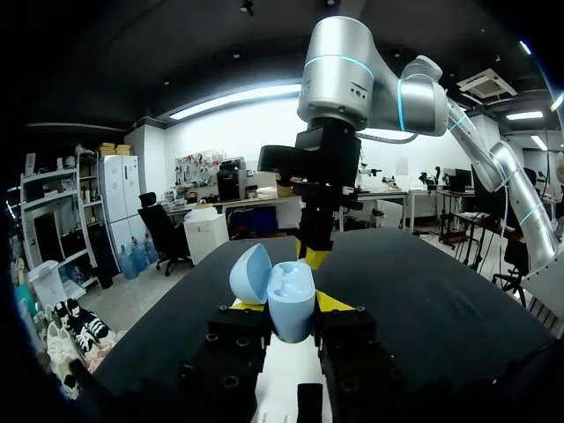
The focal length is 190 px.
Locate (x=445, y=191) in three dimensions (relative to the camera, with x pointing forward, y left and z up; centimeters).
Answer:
(202.9, -219.4, 44.2)

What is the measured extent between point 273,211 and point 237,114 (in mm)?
1930

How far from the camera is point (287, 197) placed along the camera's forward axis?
2441mm

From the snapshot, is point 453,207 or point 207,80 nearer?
point 207,80

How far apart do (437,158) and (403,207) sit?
5.660 ft

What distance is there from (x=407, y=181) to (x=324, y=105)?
2.808 m

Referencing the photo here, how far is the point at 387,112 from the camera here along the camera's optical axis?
208 millimetres

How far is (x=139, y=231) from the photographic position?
2.424 metres

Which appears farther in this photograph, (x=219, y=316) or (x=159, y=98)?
(x=159, y=98)

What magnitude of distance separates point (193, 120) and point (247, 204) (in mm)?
2254

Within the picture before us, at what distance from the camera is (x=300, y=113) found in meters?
0.202

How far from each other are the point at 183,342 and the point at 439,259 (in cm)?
55.9

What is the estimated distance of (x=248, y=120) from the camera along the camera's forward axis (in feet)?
9.385

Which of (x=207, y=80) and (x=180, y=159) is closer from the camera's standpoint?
(x=207, y=80)

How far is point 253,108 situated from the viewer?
110.96 inches

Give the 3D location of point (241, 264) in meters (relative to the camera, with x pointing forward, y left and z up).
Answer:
(0.096, 0.028, -0.023)

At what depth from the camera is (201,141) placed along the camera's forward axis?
2969 mm

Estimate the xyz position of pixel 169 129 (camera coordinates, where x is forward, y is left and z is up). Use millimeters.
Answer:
(2945, 2671, 1964)

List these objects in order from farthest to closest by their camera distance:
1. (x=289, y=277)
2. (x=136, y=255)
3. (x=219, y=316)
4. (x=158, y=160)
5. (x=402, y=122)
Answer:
(x=158, y=160)
(x=136, y=255)
(x=402, y=122)
(x=289, y=277)
(x=219, y=316)

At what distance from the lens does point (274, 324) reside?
3.61 inches

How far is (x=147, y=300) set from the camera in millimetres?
1387

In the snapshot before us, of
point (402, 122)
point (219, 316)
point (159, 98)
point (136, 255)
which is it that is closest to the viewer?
point (219, 316)

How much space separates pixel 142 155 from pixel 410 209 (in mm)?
4920
